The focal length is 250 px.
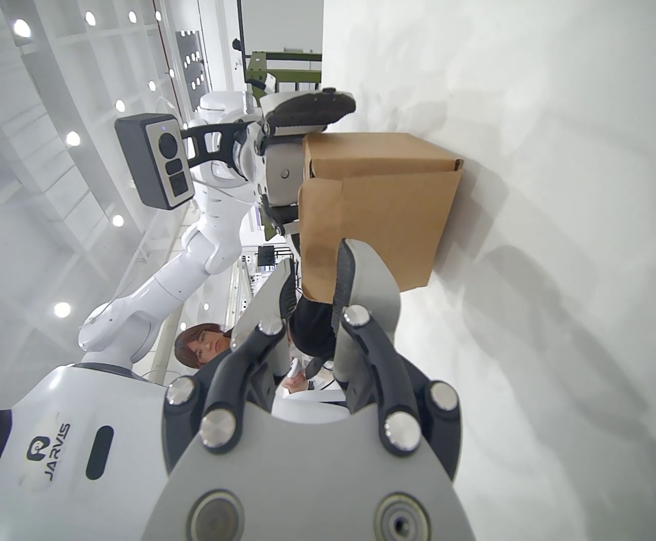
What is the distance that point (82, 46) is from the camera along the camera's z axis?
357.6cm

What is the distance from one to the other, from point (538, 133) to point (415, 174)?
0.052 meters

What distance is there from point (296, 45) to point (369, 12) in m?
1.223

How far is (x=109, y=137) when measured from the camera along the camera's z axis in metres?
4.401

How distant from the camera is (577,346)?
84 mm

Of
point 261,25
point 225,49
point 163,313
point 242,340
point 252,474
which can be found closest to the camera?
point 252,474

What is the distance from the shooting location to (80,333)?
0.480 metres

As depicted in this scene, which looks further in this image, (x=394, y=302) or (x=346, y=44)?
(x=346, y=44)

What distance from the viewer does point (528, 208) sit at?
10.0cm

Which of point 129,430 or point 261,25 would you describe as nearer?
point 129,430

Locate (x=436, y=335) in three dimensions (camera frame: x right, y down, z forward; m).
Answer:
(0.086, 0.057, 0.180)

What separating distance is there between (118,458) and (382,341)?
19.16 inches

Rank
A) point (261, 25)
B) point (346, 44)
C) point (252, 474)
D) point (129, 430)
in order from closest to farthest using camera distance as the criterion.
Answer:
1. point (252, 474)
2. point (346, 44)
3. point (129, 430)
4. point (261, 25)

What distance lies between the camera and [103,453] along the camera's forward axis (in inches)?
12.71

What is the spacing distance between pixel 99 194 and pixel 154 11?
429.2cm

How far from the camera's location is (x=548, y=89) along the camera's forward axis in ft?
0.276

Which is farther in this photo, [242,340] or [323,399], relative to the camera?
[323,399]

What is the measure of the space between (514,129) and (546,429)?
133mm

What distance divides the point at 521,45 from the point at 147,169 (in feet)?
0.753

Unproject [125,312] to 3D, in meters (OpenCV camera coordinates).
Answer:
(-0.409, 0.111, 0.500)

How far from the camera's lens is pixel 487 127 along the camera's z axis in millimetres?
116

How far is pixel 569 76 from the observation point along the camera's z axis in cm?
7.6

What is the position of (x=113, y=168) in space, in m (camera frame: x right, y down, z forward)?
(-4.010, -1.764, 4.555)
